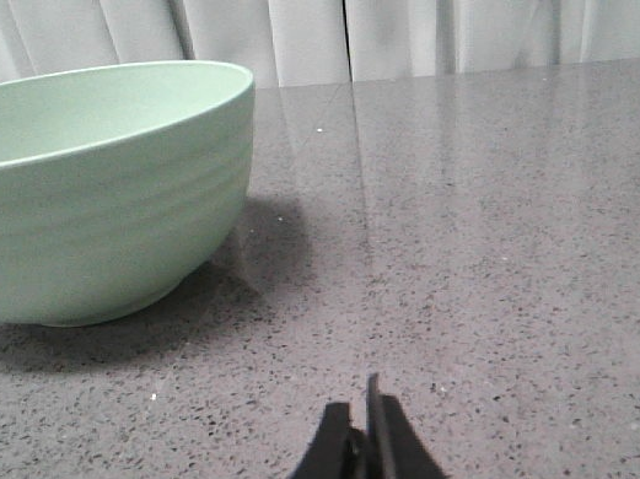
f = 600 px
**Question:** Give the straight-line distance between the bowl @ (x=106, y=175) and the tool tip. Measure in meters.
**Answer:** 0.157m in a straight line.

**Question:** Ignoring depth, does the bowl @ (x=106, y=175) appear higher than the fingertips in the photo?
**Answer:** Yes.

